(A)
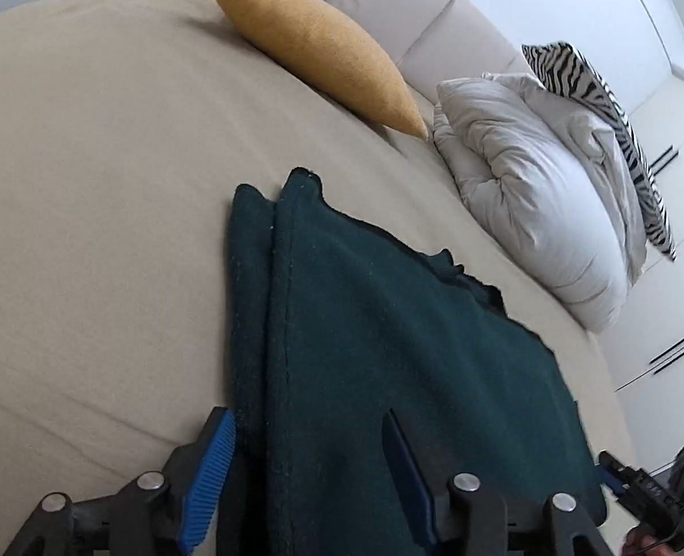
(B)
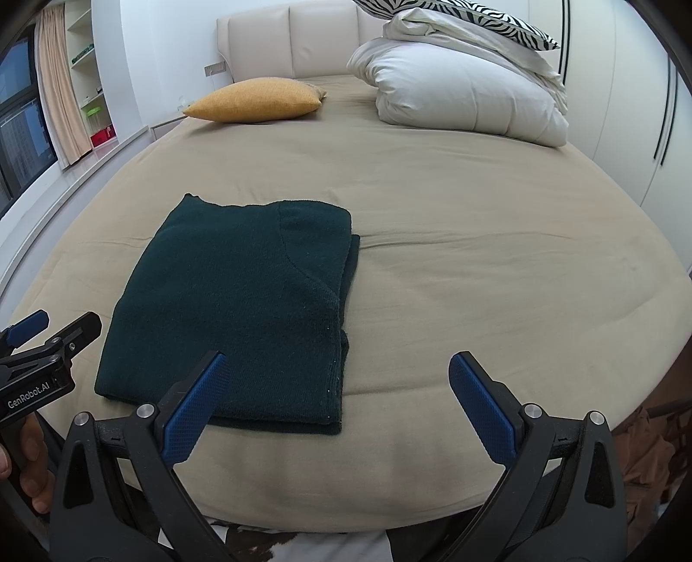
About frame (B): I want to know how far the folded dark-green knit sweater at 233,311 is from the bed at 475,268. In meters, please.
0.238
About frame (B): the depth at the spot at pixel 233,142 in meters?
0.554
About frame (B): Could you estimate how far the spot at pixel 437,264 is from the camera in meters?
0.264
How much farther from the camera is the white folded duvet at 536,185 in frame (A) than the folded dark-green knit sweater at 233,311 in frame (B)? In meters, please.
0.309
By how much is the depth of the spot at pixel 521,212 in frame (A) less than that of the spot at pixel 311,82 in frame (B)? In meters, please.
0.753
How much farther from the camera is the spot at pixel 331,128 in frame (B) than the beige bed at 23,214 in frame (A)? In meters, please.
0.468
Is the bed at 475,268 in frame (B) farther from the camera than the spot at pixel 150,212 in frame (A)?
Yes.
